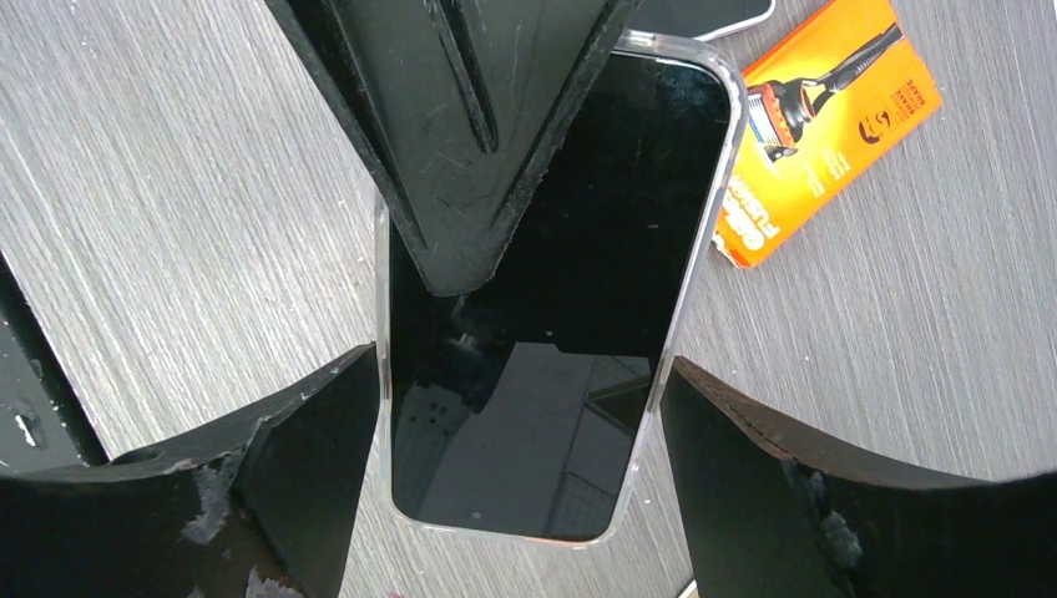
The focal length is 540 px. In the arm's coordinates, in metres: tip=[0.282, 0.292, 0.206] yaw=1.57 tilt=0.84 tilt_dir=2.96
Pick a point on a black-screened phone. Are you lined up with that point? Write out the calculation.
Black-screened phone: at (536, 313)
Where the gripper would land if lowered straight down: (520, 361)
Gap right in the image ≈ 0.001 m
Gap up in the image ≈ 0.015 m
Image right, in the arm's axes = (cos(yaw), sin(yaw)) = (cos(1.57), sin(1.57)) = (0.001, 1.000)
Image up, in the arm's axes = (-sin(yaw), cos(yaw)) = (-1.000, 0.001)
Move = gap right * image right + gap up * image up = 0.001 * (0.001, 1.000) + 0.015 * (-1.000, 0.001) = (-0.015, 0.001) m
New position = tip + move = (0.282, 0.292) + (-0.015, 0.001) = (0.267, 0.293) m
Distance to move = sqrt((-0.015)^2 + 0.001^2) = 0.015 m
Lined up (within 0.02 m)? 0.015 < 0.02, so yes
